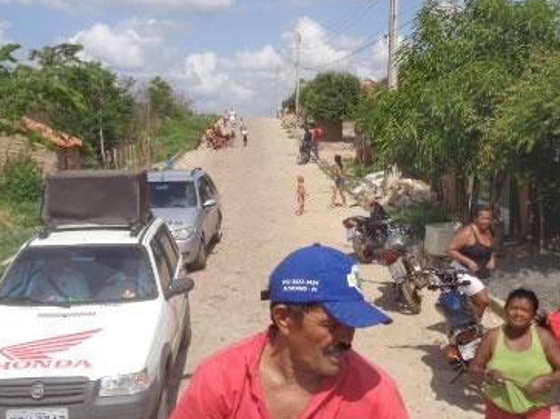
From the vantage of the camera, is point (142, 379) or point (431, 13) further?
point (431, 13)

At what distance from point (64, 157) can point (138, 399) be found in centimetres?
2241

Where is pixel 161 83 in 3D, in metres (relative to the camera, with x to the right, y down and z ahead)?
(-10.34, -10.94, 59.08)

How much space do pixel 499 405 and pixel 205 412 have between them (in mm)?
2755

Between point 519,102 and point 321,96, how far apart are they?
3719 cm

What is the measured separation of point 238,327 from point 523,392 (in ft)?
17.7

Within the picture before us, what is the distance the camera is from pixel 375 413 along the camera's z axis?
87.4 inches

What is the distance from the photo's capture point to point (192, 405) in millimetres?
2170

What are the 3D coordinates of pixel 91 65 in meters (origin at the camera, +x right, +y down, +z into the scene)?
(-7.59, -5.82, 27.23)

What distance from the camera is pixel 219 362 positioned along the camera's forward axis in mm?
2235

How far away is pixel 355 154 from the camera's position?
34153 mm

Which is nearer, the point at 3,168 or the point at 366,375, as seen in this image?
the point at 366,375

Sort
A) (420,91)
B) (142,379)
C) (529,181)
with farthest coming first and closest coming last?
1. (420,91)
2. (529,181)
3. (142,379)

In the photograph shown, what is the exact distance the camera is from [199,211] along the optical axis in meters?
12.5

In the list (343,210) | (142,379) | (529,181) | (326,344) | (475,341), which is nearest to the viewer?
(326,344)

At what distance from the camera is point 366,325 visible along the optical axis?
6.98ft

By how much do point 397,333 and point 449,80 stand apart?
4444mm

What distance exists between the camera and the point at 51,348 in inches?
208

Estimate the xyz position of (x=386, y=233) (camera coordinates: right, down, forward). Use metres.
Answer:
(1.93, 0.43, 12.59)

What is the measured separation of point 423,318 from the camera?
31.2 ft

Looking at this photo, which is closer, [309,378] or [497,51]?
[309,378]

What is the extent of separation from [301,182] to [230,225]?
2515mm

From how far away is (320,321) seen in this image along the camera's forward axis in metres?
2.17
